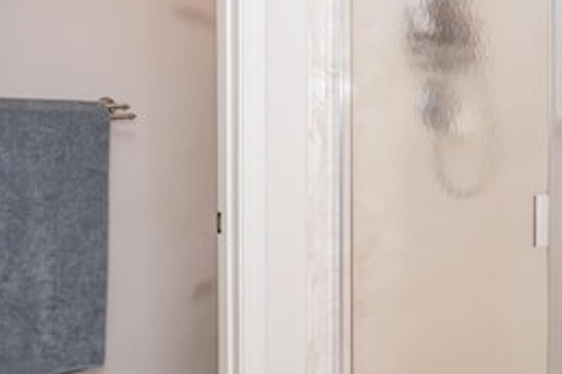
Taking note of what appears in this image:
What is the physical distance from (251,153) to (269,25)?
0.35 meters

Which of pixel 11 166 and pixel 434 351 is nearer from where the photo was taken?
pixel 434 351

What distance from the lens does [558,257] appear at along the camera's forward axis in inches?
43.4

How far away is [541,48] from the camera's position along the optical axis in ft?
3.69

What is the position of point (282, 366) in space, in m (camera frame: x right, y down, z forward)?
(0.02, 0.50, 1.65)

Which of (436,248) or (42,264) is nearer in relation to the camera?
(436,248)

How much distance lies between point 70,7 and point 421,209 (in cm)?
160

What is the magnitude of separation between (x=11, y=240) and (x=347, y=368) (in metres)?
1.24

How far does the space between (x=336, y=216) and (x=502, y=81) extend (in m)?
0.68

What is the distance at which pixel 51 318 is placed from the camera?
7.40 ft

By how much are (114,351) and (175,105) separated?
103cm

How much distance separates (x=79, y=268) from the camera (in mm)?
2316

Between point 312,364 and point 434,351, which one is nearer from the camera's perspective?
point 434,351

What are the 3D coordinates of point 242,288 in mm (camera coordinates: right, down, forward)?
(-78, 265, 1575)

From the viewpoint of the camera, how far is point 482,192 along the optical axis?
50.8 inches

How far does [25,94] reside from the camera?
90.0 inches

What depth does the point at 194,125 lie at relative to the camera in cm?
264

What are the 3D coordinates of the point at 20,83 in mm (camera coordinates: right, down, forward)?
(-872, -371, 2279)

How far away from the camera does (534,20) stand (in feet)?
3.72

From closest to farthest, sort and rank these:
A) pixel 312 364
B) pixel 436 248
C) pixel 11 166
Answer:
pixel 436 248 → pixel 312 364 → pixel 11 166

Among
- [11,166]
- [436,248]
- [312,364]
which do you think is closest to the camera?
[436,248]

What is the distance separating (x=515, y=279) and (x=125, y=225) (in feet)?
5.57

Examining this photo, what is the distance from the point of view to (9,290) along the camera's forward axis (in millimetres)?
2210
